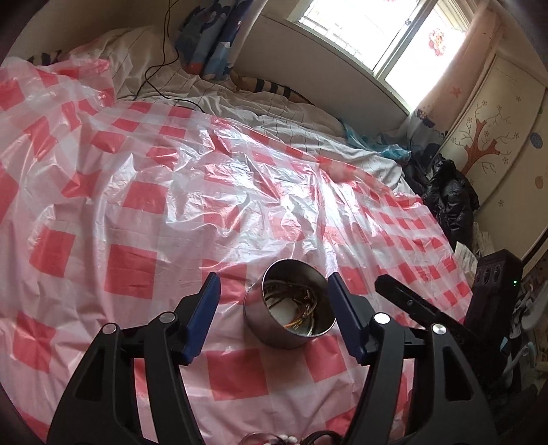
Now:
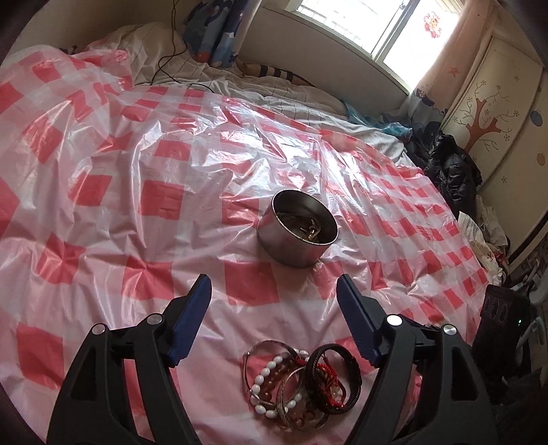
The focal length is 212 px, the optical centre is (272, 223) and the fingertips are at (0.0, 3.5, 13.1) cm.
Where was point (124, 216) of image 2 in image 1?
[90, 294]
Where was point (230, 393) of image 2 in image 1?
out of view
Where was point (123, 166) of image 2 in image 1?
[87, 222]
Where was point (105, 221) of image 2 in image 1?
[71, 298]
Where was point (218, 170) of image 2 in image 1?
[198, 226]
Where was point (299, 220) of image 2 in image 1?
[292, 288]
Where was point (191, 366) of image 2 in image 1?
out of view
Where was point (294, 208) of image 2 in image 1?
[287, 275]
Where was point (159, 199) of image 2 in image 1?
[127, 271]
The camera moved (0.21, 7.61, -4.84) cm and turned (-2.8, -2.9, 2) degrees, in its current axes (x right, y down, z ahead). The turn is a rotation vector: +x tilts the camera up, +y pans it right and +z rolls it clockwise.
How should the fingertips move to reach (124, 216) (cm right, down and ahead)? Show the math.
Match in image 1: (90, 294)
Lens distortion: too large to triangulate
Estimated depth ≈ 20.1 cm
Right of the camera ≈ -17.0 cm
Down from the camera ≈ -0.8 cm
From the fingertips = (right, down, depth) - fingertips = (-17.0, -0.8, 20.1) - (0.0, 3.5, 13.1) = (-17.0, -4.3, 7.0) cm
Between the fingers? no
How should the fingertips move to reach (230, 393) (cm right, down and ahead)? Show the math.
Match in image 1: out of view, so can't triangulate
Estimated depth ≈ 12.8 cm
Right of the camera ≈ -3.4 cm
Down from the camera ≈ 13.9 cm
From the fingertips = (right, down, depth) - fingertips = (-3.4, 13.9, 12.8) - (0.0, 3.5, 13.1) = (-3.4, 10.4, -0.3) cm
Between the fingers? no
